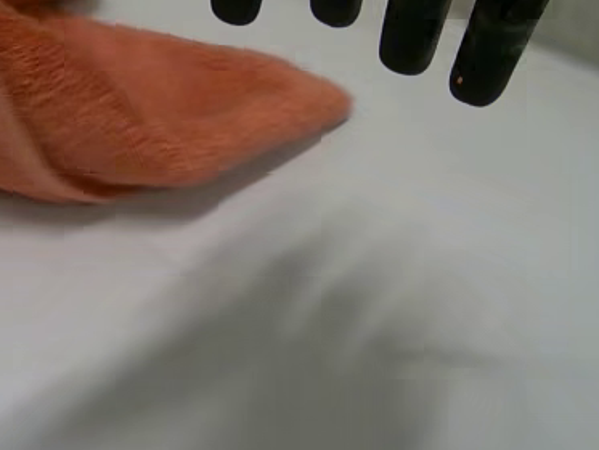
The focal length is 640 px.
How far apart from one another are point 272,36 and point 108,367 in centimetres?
34.2

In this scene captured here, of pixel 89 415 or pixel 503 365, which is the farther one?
pixel 503 365

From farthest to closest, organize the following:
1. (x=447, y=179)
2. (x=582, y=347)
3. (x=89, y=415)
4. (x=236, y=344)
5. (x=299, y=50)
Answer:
(x=299, y=50), (x=447, y=179), (x=582, y=347), (x=236, y=344), (x=89, y=415)

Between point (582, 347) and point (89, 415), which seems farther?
point (582, 347)

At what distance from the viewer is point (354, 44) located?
50.6 centimetres

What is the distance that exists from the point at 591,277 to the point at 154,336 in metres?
0.208

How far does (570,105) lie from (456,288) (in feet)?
1.025

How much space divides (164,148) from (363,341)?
4.45 inches

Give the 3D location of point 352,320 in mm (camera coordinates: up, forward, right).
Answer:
(-35, 235, 19)

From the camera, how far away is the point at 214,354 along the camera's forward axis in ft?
0.666

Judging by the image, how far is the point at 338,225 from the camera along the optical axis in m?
0.285

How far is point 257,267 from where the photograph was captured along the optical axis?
246mm

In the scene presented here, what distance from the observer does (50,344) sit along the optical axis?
186 mm

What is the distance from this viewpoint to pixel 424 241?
29.3cm

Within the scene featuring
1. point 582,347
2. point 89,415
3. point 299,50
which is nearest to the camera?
point 89,415

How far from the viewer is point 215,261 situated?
0.241m

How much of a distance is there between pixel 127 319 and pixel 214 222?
7.0 cm

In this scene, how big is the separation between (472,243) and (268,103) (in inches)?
4.94

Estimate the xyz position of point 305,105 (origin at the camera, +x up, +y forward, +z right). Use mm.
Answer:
(65, 349, 3)

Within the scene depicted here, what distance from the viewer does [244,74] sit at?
14.29 inches

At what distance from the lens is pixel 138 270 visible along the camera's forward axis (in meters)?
0.225

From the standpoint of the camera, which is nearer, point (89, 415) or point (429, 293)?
point (89, 415)

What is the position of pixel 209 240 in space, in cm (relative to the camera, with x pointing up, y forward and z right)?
(-0.6, 25.1, -3.6)
